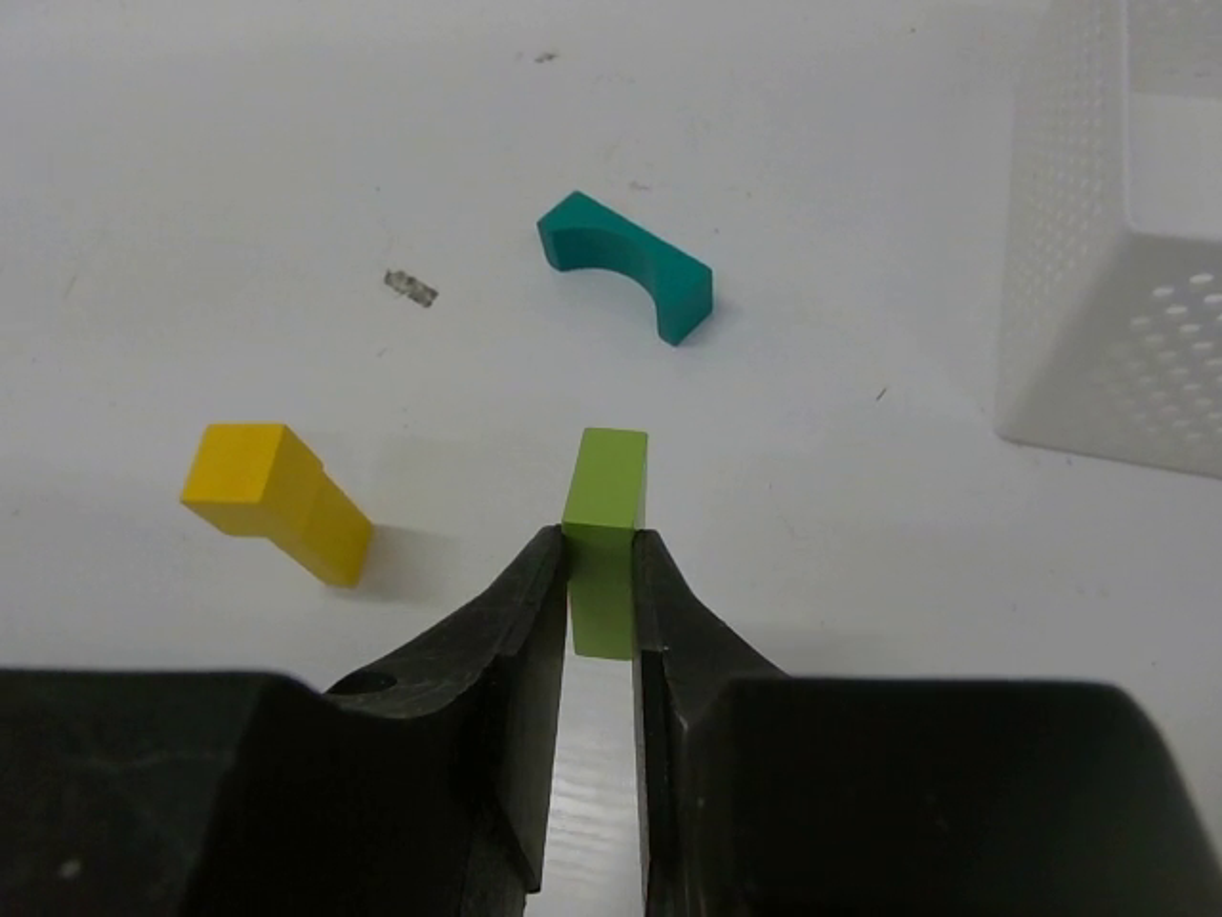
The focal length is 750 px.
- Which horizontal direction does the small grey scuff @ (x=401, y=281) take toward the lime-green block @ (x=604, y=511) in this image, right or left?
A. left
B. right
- B. right
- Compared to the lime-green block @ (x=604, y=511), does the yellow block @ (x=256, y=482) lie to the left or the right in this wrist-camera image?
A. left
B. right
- A. left
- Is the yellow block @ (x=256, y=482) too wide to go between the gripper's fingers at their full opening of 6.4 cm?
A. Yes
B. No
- B. No
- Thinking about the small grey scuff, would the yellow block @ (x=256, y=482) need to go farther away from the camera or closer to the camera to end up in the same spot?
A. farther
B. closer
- A. farther
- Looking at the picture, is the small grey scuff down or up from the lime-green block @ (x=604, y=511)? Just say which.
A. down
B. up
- B. up
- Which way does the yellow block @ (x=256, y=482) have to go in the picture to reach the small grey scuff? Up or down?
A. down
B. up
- B. up
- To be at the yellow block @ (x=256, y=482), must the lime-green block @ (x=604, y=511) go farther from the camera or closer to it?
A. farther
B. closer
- A. farther
